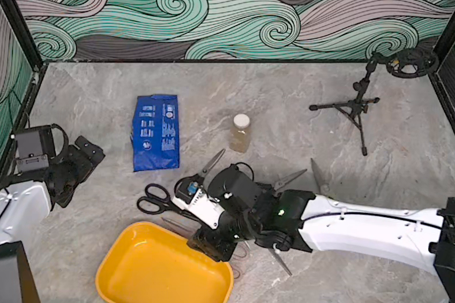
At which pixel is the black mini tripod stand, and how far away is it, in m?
(414, 63), 0.843 m
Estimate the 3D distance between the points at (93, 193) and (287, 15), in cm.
68.8
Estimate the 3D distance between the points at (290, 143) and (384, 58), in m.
0.305
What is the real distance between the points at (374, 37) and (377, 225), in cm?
82.7
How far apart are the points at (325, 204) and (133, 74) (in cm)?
78.3
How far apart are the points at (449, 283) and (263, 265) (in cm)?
46.6
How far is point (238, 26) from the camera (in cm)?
119.5
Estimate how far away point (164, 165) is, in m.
0.996
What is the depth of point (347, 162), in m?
1.022
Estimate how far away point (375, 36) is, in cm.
121.8
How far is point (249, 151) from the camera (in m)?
1.040
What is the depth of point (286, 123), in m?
1.099
